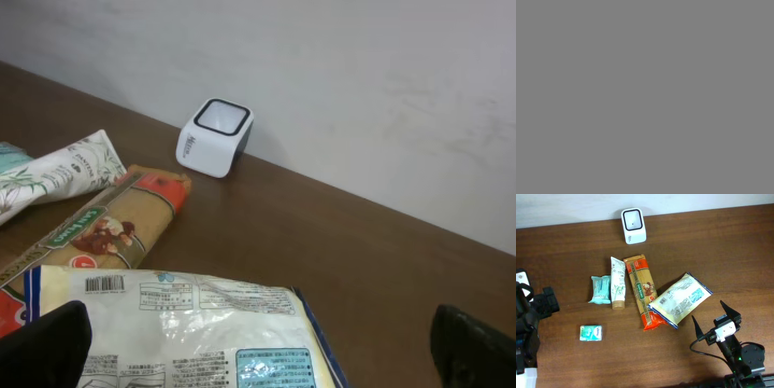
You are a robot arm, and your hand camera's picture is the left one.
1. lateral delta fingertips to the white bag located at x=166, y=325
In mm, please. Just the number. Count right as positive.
-68
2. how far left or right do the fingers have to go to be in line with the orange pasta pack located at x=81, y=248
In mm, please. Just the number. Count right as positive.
-153
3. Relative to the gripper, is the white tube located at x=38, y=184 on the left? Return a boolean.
True
